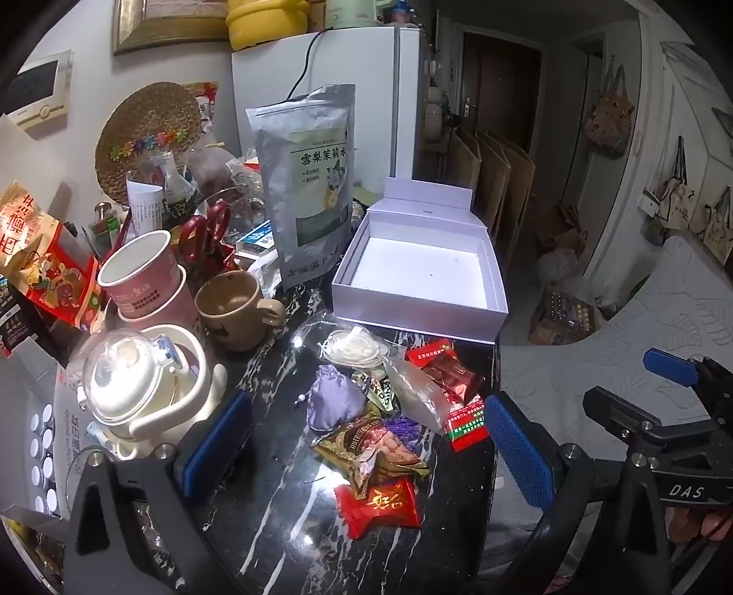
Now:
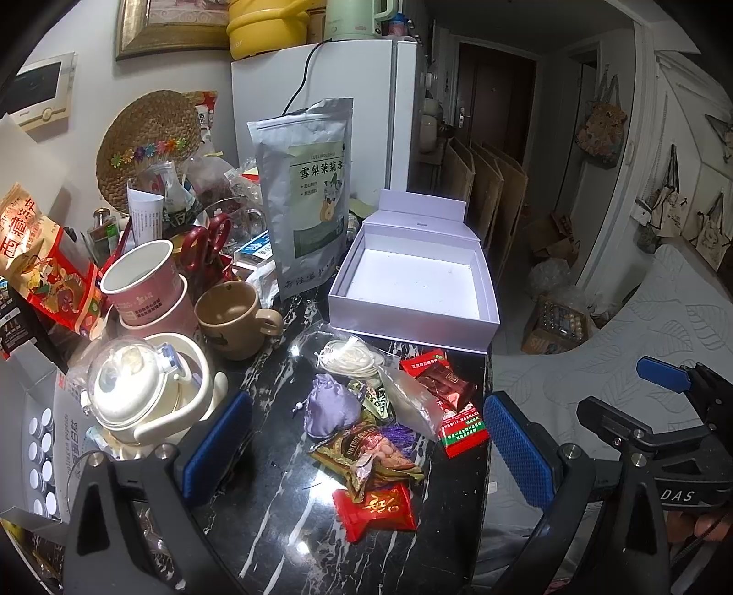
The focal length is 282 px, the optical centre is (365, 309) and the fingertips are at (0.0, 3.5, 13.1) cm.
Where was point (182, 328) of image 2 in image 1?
[181, 319]
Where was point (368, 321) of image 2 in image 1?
[372, 310]
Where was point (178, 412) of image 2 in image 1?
[175, 406]
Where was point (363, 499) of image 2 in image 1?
[366, 495]
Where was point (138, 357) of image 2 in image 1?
[133, 349]
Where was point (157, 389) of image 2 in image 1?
[153, 382]
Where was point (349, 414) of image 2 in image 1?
[352, 407]
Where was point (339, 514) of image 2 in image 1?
[342, 510]
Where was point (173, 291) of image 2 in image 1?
[171, 282]
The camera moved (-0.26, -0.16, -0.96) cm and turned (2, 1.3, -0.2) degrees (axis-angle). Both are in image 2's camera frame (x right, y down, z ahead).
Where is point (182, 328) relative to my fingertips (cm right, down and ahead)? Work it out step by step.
In image 1: (181, 319)
Lens distortion: large, but it has little effect on this depth
With the camera's turn undone = (181, 319) rotated by (-2, -1.3, 0.2) degrees = (171, 328)
Shift in x = 171 − 182 = -11 px
Pixels from centre = 171 − 365 = -194 px
Depth = (focal length × move right − pixels from centre × move ahead) / shift = (282 × (-0.26) − (-194) × (-0.96)) / (-11) = (-73.32 − 186.24) / (-11) = -259.56 / (-11) = 23.6 cm
Right of the camera ≈ -18.1 cm
Down from the camera ≈ 1.8 cm
Offset = (right, down, depth) − fingertips = (-18.1, 1.8, 23.6) − (0.0, 3.5, 13.1) = (-18.1, -1.7, 10.5) cm
Between the fingers? no
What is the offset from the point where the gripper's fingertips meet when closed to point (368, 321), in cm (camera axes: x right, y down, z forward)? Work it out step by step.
In image 1: (372, 310)
Lens distortion: small
With the camera's turn undone = (372, 310) rotated by (-2, -1.3, 0.2) degrees = (366, 320)
Shift in x = 366 − 368 = -2 px, too small to triangulate
Depth ≈ 36.1 cm
Right of the camera = (x − centre x) × depth / focal length = (368 − 365) × 36.1 / 282 = 0.4 cm
Down from the camera = (y − centre y) × depth / focal length = (321 − 309) × 36.1 / 282 = 1.5 cm
Offset = (right, down, depth) − fingertips = (0.4, 1.5, 36.1) − (0.0, 3.5, 13.1) = (0.4, -2.0, 23.0) cm
Between the fingers? no
